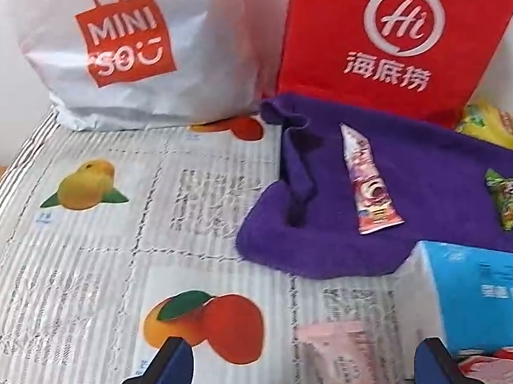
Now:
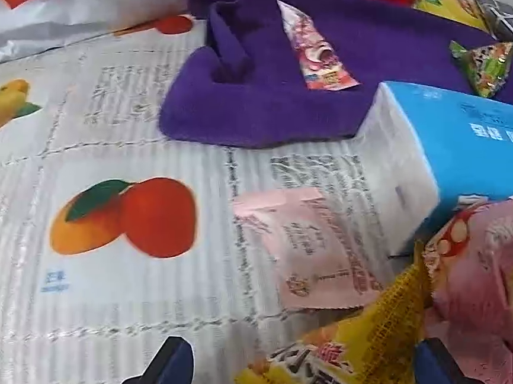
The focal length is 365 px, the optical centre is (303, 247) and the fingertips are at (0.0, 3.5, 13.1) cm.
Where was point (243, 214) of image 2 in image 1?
[301, 339]
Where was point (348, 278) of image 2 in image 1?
out of view
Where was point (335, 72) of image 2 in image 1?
[384, 209]
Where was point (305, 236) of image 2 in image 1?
[346, 368]
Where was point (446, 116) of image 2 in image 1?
[463, 278]
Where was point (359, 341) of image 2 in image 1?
out of view
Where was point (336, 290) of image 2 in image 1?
out of view
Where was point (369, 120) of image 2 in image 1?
[405, 269]
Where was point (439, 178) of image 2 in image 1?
[449, 332]
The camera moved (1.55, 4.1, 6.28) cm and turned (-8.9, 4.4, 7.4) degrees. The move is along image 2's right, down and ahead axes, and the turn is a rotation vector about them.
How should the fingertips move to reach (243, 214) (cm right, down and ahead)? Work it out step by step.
Same point in image 1: (301, 339)
Lens distortion: small
Corrected for the turn = (301, 339) rotated by (8.9, -4.4, -7.4) degrees = (281, 282)
Shift in y = 282 - 214 = 68 px
Pixels from centre = 282 - 247 = 35 px
Depth = (focal length · move down - pixels from centre · move ahead) / shift = (365 · 4.1 - 35 · 6.28) / 68 = (1496.5 - 219.8) / 68 = 1276.7 / 68 = 18.8 cm
Right of the camera = (x - centre x) · depth / focal length = (243 - 303) · 18.8 / 365 = -3.1 cm
Down from the camera = (y - centre y) · depth / focal length = (214 - 247) · 18.8 / 365 = -1.7 cm
Offset = (right, down, depth) - fingertips = (-3.1, -1.7, 18.8) - (0.0, 3.5, 13.1) = (-3.1, -5.2, 5.7) cm
Between the fingers? no
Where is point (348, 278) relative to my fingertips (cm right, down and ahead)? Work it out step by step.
Same point in image 1: out of view, so can't triangulate
Depth by eye ≈ 16.1 cm
Right of the camera = (x - centre x) · depth / focal length = (348 - 303) · 16.1 / 365 = 2.0 cm
Down from the camera = (y - centre y) · depth / focal length = (278 - 247) · 16.1 / 365 = 1.4 cm
Offset = (right, down, depth) - fingertips = (2.0, 1.4, 16.1) - (0.0, 3.5, 13.1) = (2.0, -2.1, 3.0) cm
Between the fingers? no
